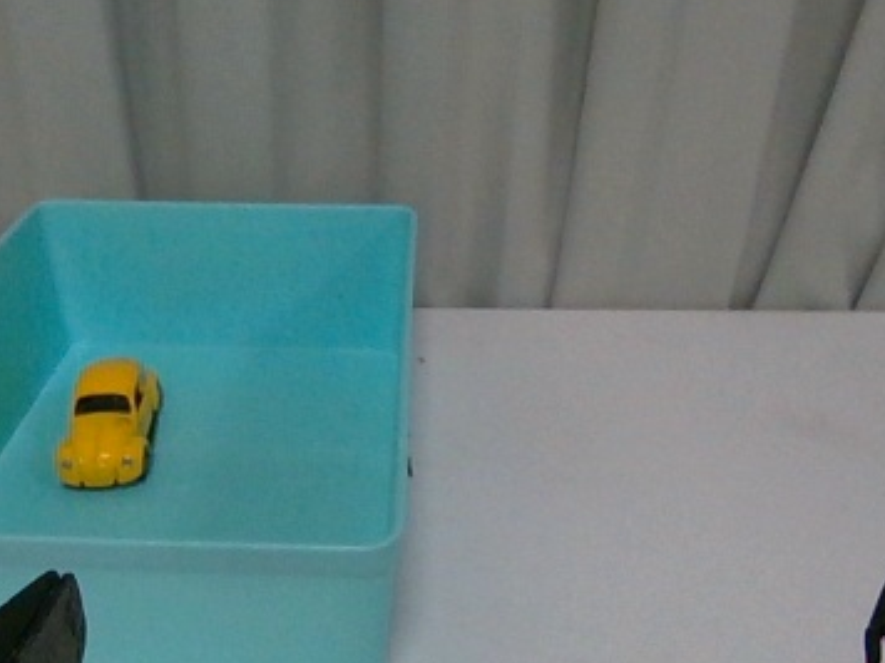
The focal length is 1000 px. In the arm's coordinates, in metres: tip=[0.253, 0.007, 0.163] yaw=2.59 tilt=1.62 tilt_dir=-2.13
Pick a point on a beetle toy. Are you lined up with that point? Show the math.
Beetle toy: pixel (110, 423)
Where the gripper would land if lowered straight down: below the image
Offset right in the image ~ -0.142 m
Offset up in the image ~ 0.372 m
Image right, in the arm's axes = (cos(yaw), sin(yaw)) = (cos(2.59), sin(2.59)) = (-0.852, 0.524)
Image up, in the arm's axes = (-sin(yaw), cos(yaw)) = (-0.524, -0.852)
Move = offset right * image right + offset up * image up = -0.142 * (-0.852, 0.524) + 0.372 * (-0.524, -0.852) = (-0.074, -0.391) m
New position = tip + move = (0.253, 0.007) + (-0.074, -0.391) = (0.179, -0.384) m
Distance to move = sqrt((-0.074)**2 + (-0.391)**2) = 0.398 m
Lined up (within 0.02 m)? 0.398 >= 0.02, so no
